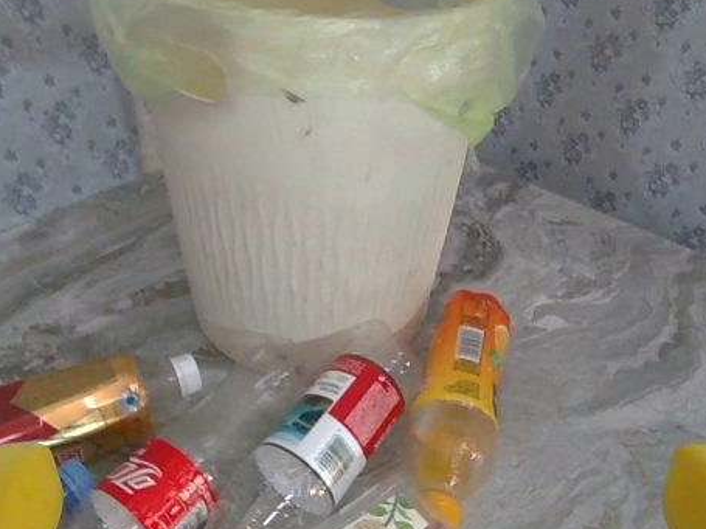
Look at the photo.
> Reply with right or left: which side of the red-and-gold labelled bottle seen at 34,413 is the red-labelled bottle seen at 332,428 on in the image?
Right.
> Robot gripper question: is the pale yellow-green liner within 10 cm of the fingertips in a straight line? Reply YES or NO.
NO.
> Up or down in the image: which way must the pale yellow-green liner move to reach the red-and-gold labelled bottle seen at 34,413?
Down.
> The red-labelled bottle seen at 332,428 is the goal: which vertical direction on screen gets the pale yellow-green liner there?
Down.
> To place the red-labelled bottle seen at 332,428 at the orange bottle seen at 458,390, which direction across the image would it travel, left or right?
Right.
